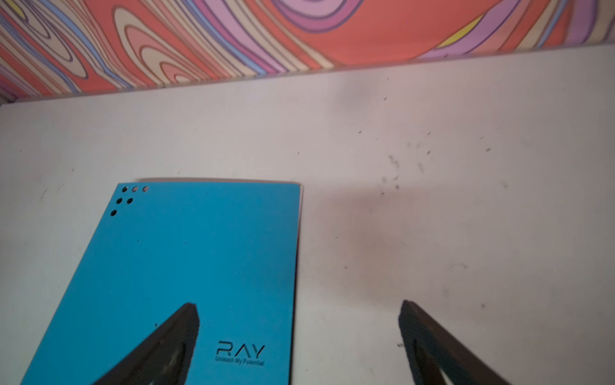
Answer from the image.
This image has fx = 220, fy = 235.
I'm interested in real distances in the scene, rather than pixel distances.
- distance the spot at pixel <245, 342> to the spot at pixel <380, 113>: 282 millimetres
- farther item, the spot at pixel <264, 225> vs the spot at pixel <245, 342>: the spot at pixel <264, 225>
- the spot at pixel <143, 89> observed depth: 434 millimetres
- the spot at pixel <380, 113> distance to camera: 279 millimetres
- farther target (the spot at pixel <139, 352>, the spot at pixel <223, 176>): the spot at pixel <223, 176>
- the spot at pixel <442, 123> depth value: 254 millimetres
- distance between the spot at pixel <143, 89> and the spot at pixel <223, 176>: 311 millimetres
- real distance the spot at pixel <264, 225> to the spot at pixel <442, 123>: 236 millimetres
